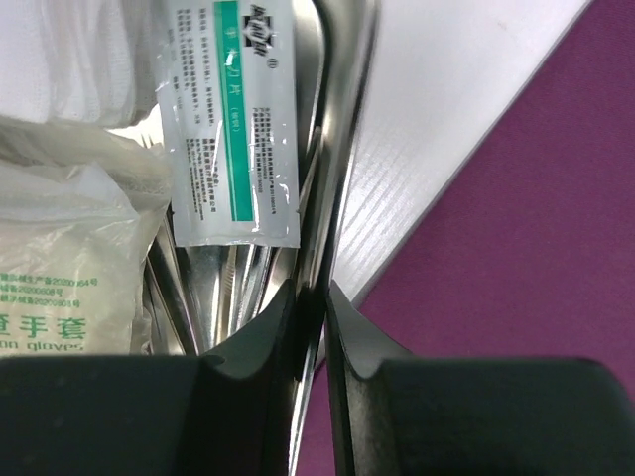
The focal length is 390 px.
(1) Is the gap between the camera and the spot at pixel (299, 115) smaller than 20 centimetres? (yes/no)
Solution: yes
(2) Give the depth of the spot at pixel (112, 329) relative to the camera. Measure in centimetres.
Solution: approximately 12.6 centimetres
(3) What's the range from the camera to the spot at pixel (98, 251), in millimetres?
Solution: approximately 122 millimetres
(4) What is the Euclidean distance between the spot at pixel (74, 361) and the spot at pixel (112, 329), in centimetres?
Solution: approximately 10.4 centimetres
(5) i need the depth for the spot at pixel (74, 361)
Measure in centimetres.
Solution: approximately 3.4 centimetres
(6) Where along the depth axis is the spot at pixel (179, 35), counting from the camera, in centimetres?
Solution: approximately 11.9 centimetres
